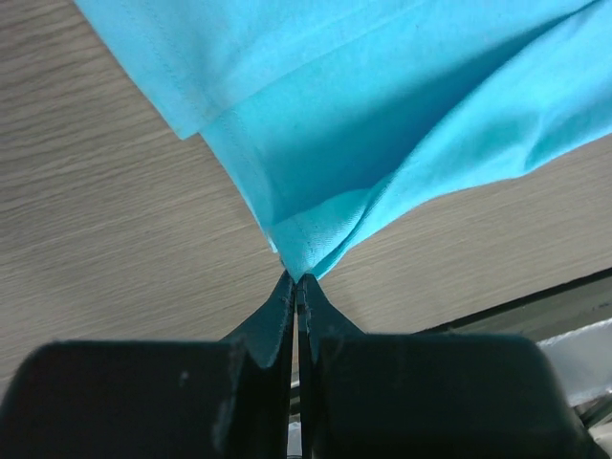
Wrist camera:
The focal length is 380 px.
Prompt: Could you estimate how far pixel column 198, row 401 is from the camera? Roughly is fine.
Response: ~31 mm

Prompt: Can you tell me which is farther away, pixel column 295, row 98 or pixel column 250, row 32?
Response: Pixel column 295, row 98

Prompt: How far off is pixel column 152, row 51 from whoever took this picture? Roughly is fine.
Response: ~130 mm

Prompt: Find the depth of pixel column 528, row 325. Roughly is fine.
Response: ~403 mm

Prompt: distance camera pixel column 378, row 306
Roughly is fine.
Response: ~302 mm

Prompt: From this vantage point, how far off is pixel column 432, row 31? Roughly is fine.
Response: ~150 mm

